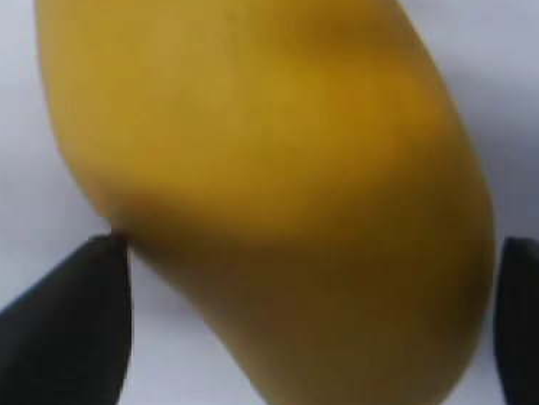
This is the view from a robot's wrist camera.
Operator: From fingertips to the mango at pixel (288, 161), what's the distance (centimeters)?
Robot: The gap is 3.5 centimeters.
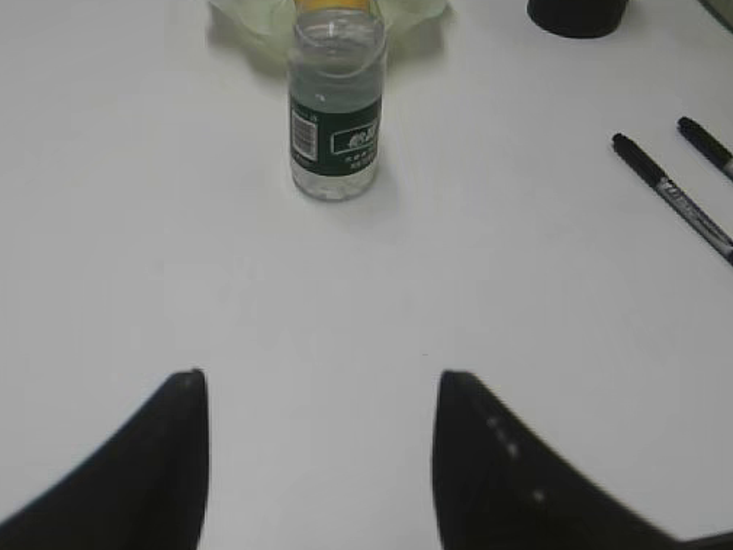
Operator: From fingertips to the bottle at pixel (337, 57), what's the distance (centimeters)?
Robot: The gap is 30.4 centimeters.
